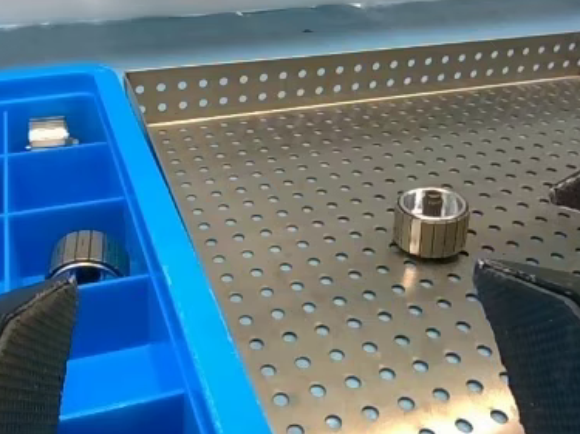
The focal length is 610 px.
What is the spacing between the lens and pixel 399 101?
512 millimetres

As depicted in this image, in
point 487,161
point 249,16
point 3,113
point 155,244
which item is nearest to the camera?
point 155,244

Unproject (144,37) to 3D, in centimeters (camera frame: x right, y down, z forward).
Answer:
(-13.2, -16.4, 54.2)

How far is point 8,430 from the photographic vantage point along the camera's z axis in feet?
0.231

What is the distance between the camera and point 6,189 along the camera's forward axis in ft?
0.849

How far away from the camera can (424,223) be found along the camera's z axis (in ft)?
1.062

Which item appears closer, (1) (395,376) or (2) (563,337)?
(2) (563,337)

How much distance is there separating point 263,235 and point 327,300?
0.061 m

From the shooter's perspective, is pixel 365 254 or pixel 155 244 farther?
pixel 365 254

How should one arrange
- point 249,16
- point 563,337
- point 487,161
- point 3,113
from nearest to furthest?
point 563,337
point 3,113
point 487,161
point 249,16

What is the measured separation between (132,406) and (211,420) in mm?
34

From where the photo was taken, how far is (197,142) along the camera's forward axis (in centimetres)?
43.2

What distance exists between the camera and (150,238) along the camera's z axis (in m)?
0.224

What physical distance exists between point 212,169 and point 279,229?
0.076m

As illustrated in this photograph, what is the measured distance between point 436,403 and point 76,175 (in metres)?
0.198

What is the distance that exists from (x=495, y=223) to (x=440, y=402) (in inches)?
5.78

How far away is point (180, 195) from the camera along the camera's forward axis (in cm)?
36.9

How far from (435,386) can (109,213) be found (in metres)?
0.162

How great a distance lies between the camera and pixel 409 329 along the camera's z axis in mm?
298

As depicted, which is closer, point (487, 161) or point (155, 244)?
point (155, 244)

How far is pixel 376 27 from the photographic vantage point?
1.976ft

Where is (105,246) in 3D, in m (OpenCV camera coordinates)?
(-0.079, 0.013, 0.257)

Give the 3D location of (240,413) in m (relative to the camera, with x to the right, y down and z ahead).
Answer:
(-0.013, 0.053, 0.165)
